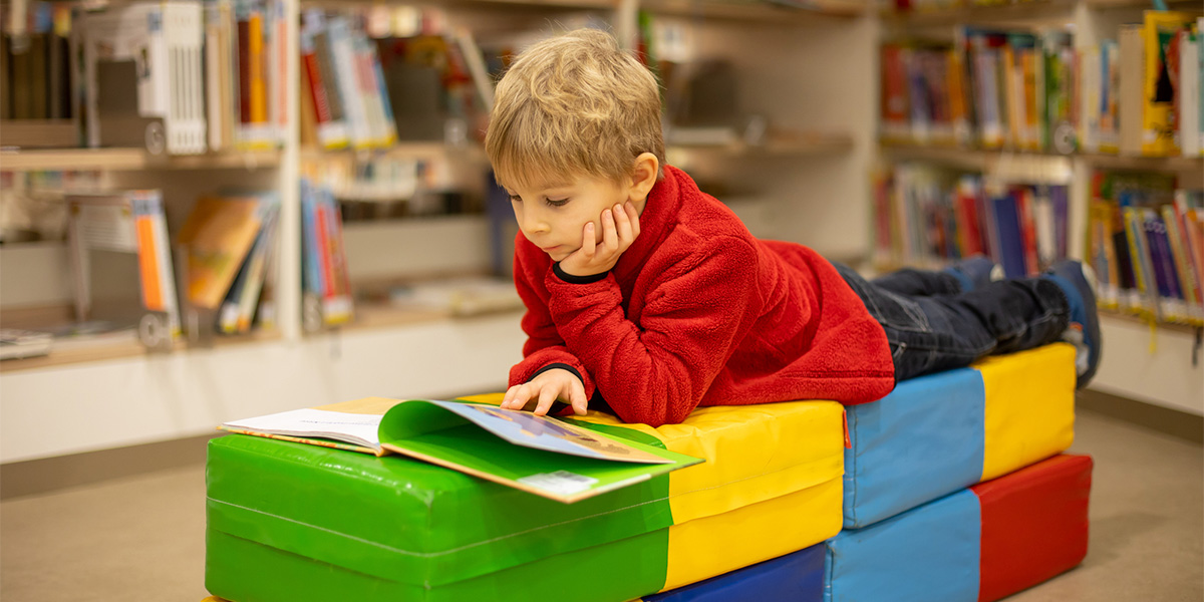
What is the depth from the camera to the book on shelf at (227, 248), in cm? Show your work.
Edge pixels: (260, 193), (193, 305)
Actual size across the line of sight ≈ 30.5 cm
Apparent size = √((260 − 193)² + (305 − 193)²) = 131 px
Focal length ≈ 1020 px
Distance from the camera = focal length × actual size ÷ apparent size = 1020 × 30.5 ÷ 131 = 237.5 cm
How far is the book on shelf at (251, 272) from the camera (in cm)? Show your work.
Edge pixels: (274, 193), (230, 334)
Actual size across the line of sight ≈ 34.9 cm
Apparent size = √((274 − 230)² + (334 − 193)²) = 148 px
Distance from the camera = focal length × actual size ÷ apparent size = 1020 × 34.9 ÷ 148 = 240.5 cm
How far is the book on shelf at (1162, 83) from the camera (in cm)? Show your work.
Edge pixels: (1165, 10), (1153, 155)
Actual size across the line of sight ≈ 34.2 cm
Apparent size = √((1165 − 1153)² + (155 − 10)²) = 145 px
Distance from the camera = focal length × actual size ÷ apparent size = 1020 × 34.2 ÷ 145 = 240.6 cm
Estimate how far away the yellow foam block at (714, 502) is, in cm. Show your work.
Edge pixels: (574, 418), (836, 403)
Actual size across the line of sight ≈ 31.3 cm
Apparent size = √((836 − 574)² + (418 − 403)²) = 262 px
Distance from the camera = focal length × actual size ÷ apparent size = 1020 × 31.3 ÷ 262 = 121.9 cm
